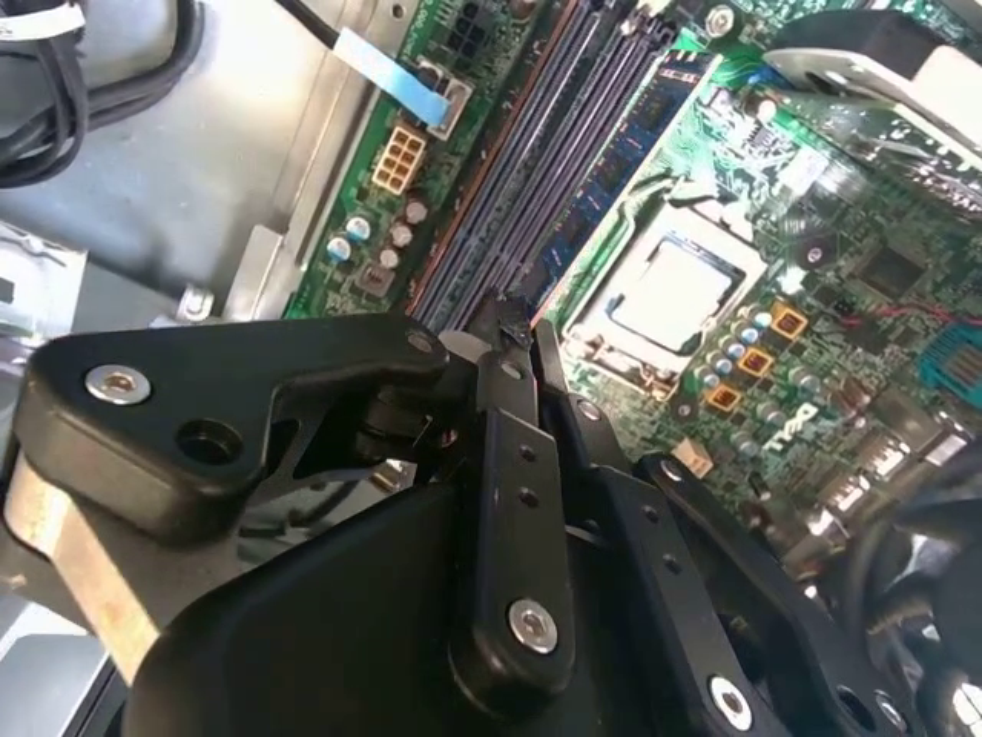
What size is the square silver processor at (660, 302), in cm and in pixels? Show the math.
Actual size ≈ 6.6 cm
Opposite edges: (606, 373), (719, 226)
Apparent size = sqrt((719 - 606)^2 + (373 - 226)^2) = 185 px
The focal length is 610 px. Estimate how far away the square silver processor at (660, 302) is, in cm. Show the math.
Distance from the camera = focal length * actual size / apparent size = 610 * 6.6 / 185 = 21.8 cm
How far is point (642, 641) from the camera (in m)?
0.072
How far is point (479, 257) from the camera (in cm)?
20.5
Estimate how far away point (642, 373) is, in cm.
23.3
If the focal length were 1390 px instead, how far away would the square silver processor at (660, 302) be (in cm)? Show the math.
Distance from the camera = focal length * actual size / apparent size = 1390 * 6.6 / 185 = 49.6 cm
